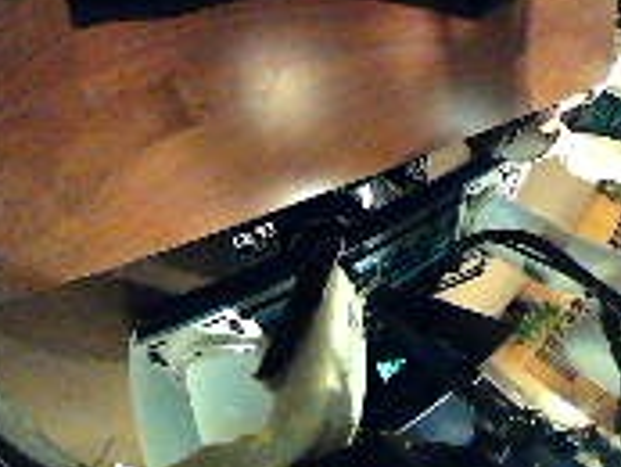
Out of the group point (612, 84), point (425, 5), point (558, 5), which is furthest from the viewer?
point (612, 84)

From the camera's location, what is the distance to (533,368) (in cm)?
335.6

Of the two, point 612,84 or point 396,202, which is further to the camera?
point 612,84

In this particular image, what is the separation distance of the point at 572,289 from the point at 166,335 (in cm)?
49.6

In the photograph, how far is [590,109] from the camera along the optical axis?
0.58 meters

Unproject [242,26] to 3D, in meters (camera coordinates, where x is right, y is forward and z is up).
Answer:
(-0.043, 0.119, 0.105)

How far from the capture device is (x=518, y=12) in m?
0.16

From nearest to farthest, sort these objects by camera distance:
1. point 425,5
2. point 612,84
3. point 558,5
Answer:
point 425,5
point 558,5
point 612,84

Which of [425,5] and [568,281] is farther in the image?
[568,281]

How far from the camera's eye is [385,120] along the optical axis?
186 millimetres

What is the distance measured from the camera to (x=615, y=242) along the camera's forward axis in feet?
10.05

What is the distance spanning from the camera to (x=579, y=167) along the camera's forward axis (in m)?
0.70

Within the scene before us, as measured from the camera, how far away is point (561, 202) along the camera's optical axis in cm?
285.1

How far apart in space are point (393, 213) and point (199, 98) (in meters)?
0.27

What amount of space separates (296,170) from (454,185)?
0.911 feet

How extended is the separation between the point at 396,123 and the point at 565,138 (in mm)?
983

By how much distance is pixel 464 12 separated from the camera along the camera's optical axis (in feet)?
0.48

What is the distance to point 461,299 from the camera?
99.88 inches

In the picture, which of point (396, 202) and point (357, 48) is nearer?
point (357, 48)

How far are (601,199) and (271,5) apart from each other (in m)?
6.66

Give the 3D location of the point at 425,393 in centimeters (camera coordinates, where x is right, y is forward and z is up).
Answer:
(14.1, 34.5, -23.3)

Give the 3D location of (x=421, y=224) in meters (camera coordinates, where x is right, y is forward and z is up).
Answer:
(0.154, 0.365, 0.008)

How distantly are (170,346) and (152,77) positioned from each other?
27.7 centimetres
